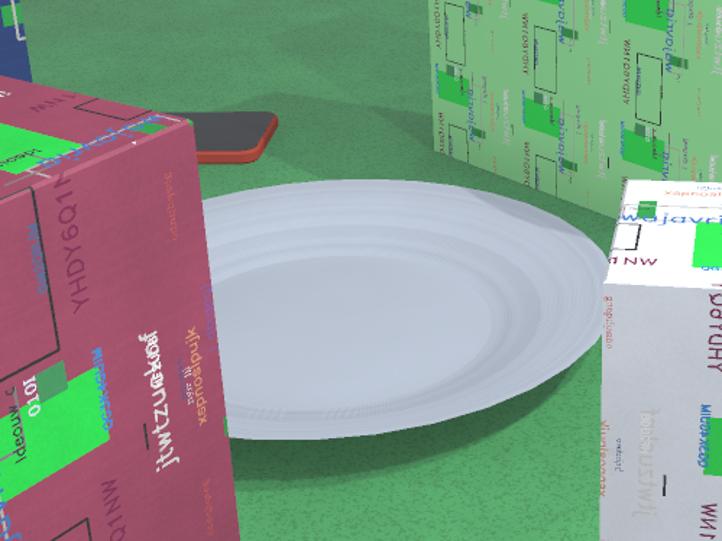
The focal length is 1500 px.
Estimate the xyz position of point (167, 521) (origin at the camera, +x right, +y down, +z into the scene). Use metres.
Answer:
(-0.045, 0.058, 0.345)

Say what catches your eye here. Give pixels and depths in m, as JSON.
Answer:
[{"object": "plate", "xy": [389, 304], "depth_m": 0.685}]

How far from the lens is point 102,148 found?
12.12 inches

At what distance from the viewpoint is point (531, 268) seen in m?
0.69

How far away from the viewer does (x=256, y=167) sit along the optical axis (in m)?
0.86

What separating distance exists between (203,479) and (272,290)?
35.7 centimetres

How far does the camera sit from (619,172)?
29.61 inches

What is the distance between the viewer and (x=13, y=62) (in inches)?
29.26

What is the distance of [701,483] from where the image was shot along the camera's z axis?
1.186 feet

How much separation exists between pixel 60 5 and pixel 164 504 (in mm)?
944

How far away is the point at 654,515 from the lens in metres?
0.37

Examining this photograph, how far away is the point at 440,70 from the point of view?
841 mm

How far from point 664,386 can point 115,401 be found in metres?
0.13

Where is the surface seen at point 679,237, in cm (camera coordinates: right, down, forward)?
(7.6, -0.8, 36.3)
